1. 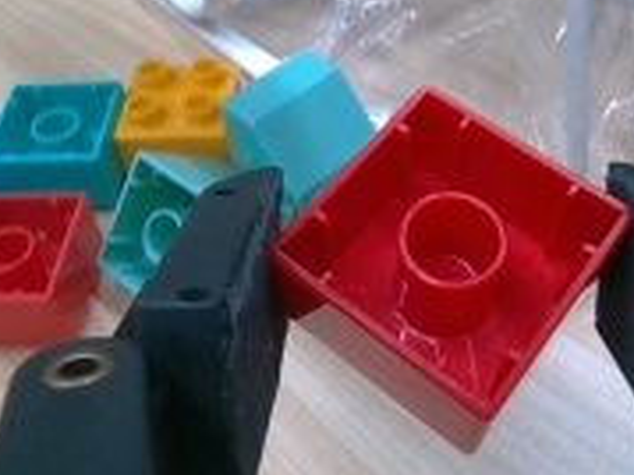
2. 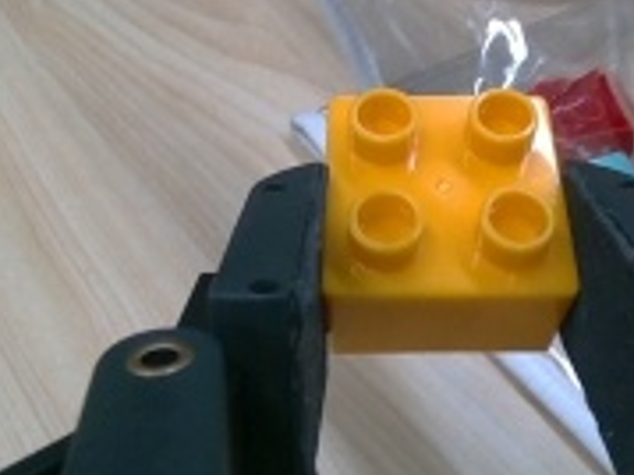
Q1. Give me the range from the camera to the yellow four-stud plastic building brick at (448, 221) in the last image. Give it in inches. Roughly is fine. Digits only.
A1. 4

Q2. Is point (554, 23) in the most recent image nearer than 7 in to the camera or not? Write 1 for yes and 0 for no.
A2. 0

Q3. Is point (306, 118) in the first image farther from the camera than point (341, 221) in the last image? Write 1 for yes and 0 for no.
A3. 1

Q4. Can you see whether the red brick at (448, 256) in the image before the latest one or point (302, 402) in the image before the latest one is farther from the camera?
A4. point (302, 402) in the image before the latest one

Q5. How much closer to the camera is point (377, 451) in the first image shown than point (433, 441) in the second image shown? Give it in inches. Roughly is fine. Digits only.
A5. 2

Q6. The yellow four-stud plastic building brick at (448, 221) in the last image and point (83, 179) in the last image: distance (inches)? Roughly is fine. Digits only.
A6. 8

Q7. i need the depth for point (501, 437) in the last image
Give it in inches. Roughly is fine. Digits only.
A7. 9

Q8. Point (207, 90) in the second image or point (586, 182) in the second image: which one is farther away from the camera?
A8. point (207, 90) in the second image

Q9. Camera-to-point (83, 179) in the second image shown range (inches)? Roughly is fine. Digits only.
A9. 11

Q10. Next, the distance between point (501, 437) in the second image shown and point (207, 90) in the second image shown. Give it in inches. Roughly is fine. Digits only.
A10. 7

